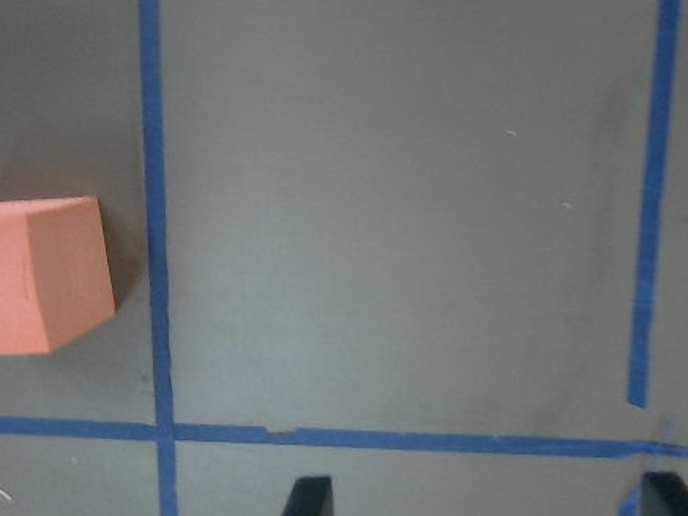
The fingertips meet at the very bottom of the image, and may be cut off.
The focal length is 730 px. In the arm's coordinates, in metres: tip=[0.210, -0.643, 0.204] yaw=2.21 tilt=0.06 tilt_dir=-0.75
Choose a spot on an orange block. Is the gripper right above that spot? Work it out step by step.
Orange block: at (14, 270)
Going straight down, the gripper lands at: (482, 313)
Error right in the picture ≈ -0.200 m
Error up in the picture ≈ 0.035 m
Picture right, in the arm's axes = (cos(yaw), sin(yaw)) = (cos(2.21), sin(2.21)) = (-0.597, 0.803)
Picture up, in the arm's axes = (-sin(yaw), cos(yaw)) = (-0.803, -0.597)
Move = error right * picture right + error up * picture up = -0.200 * (-0.597, 0.803) + 0.035 * (-0.803, -0.597) = (0.091, -0.181) m
New position = tip + move = (0.210, -0.643) + (0.091, -0.181) = (0.301, -0.824) m
Length of the move = sqrt(0.091^2 + (-0.181)^2) = 0.203 m
Lined up (within 0.02 m)? 0.203 >= 0.02, so no
